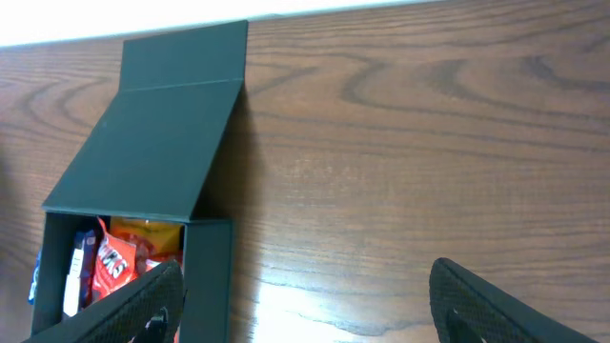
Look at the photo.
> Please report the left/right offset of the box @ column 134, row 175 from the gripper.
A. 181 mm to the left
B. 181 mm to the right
A
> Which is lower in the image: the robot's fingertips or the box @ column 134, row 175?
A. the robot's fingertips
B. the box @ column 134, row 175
A
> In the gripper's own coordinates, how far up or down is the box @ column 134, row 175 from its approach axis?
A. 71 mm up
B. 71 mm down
B
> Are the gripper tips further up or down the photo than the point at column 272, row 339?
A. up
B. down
A
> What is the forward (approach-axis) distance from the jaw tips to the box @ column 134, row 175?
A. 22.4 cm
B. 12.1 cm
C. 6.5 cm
A
